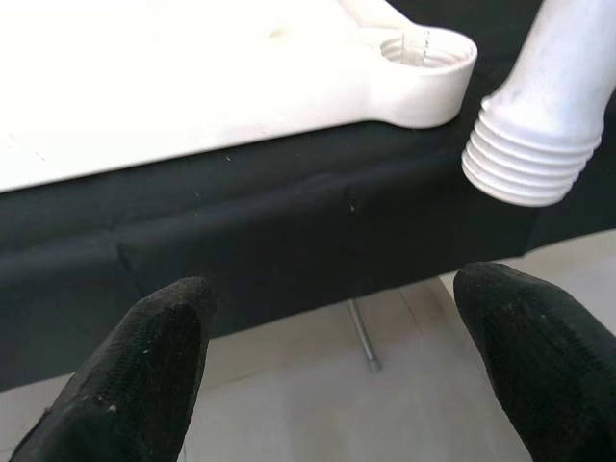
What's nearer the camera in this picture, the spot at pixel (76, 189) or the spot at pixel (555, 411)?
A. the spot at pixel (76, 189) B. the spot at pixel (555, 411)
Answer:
B.
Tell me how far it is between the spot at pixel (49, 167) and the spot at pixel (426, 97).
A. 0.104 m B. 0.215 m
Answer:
B.
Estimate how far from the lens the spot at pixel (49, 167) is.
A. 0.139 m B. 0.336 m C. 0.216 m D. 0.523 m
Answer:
C.
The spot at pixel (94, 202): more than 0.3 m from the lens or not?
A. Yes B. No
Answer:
B.
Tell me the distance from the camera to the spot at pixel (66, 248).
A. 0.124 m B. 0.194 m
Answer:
B.
